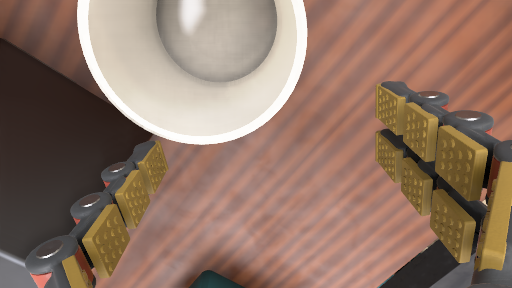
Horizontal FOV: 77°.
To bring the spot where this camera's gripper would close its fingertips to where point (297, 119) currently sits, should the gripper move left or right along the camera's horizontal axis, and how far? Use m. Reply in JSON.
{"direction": "right", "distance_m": 0.025}

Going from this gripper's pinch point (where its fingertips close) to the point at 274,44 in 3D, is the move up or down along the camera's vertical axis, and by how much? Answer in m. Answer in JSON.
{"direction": "up", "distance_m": 0.065}

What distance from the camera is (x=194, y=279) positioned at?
0.314 metres

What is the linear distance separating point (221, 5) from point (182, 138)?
0.105 meters

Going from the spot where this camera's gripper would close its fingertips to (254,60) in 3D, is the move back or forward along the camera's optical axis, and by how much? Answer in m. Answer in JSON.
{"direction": "forward", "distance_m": 0.050}

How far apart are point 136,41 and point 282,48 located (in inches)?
3.10

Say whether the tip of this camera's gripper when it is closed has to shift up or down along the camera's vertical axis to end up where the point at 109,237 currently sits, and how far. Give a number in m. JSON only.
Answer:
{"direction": "down", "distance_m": 0.032}

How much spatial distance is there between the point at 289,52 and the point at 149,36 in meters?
0.095

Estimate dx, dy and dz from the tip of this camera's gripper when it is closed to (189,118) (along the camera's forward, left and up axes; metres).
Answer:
(-0.007, 0.040, 0.013)

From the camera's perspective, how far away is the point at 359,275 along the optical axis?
31.3cm

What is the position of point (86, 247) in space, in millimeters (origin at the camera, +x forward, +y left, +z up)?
(106, 56, -34)

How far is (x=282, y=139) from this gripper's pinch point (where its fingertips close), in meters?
0.083

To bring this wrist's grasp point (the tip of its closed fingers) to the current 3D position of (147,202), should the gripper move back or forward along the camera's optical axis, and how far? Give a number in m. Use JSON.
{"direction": "back", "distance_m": 0.019}

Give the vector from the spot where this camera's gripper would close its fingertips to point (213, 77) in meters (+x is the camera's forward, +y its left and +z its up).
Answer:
(0.055, 0.036, 0.047)

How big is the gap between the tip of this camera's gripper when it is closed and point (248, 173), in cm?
9.8

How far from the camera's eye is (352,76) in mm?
230

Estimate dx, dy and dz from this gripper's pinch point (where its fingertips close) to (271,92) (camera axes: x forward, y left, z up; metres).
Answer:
(-0.017, -0.001, 0.025)

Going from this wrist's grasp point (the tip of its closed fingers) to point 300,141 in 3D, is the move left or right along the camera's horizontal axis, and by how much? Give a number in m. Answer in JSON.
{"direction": "right", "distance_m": 0.028}

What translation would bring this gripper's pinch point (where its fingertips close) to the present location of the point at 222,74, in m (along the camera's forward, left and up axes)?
(0.054, 0.030, 0.049)

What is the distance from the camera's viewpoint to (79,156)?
0.578ft
